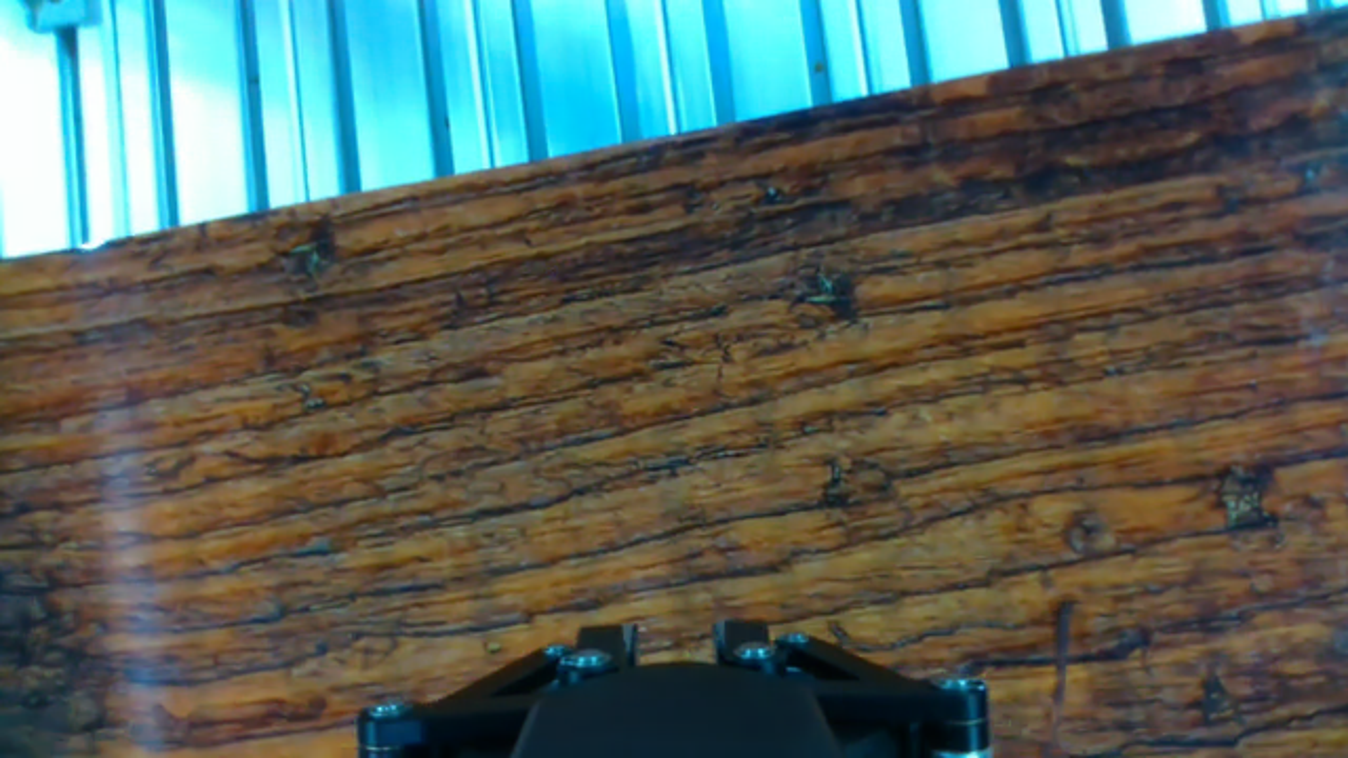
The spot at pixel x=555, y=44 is 0 cm above the work surface.
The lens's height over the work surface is 38 cm.
